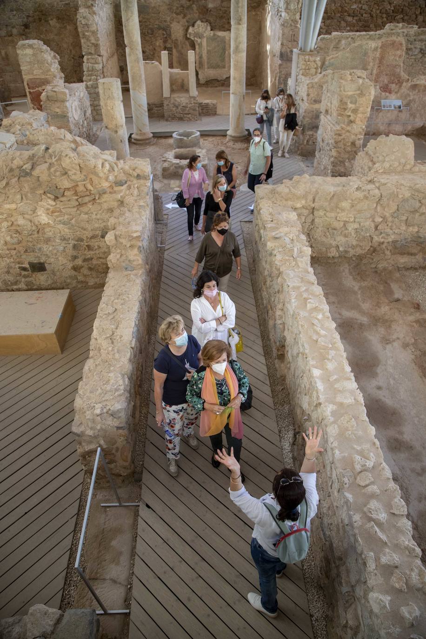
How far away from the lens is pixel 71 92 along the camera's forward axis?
10.7m

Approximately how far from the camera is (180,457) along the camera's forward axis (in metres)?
3.72

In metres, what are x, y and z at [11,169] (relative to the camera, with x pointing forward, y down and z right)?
(5.20, -1.79, -2.39)

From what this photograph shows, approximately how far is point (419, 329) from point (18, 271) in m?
5.09

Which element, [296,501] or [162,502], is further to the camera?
[162,502]

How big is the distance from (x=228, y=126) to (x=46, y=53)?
506 cm

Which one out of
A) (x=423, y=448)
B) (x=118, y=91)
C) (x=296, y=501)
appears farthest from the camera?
(x=118, y=91)

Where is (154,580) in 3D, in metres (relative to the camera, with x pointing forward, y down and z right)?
(2.95, 1.76, -0.40)

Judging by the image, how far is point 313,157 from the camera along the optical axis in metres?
10.4

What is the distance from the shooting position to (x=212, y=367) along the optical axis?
2881 millimetres

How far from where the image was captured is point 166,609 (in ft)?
9.23

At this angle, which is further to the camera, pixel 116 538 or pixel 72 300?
pixel 72 300

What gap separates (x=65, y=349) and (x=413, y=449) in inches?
147

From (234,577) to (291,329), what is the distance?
2013mm

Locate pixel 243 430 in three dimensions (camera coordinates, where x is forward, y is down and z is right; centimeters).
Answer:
(379, 96, 26)

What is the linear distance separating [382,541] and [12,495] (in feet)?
9.42

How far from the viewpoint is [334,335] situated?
3.67 metres

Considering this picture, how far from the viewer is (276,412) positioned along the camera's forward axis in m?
4.07

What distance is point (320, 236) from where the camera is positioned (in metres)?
6.16

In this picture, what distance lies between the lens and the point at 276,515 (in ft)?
7.37

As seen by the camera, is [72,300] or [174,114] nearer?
[72,300]

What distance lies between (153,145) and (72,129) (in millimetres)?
2408

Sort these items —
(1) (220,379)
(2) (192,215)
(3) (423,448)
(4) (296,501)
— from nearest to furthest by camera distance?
(4) (296,501) → (1) (220,379) → (3) (423,448) → (2) (192,215)
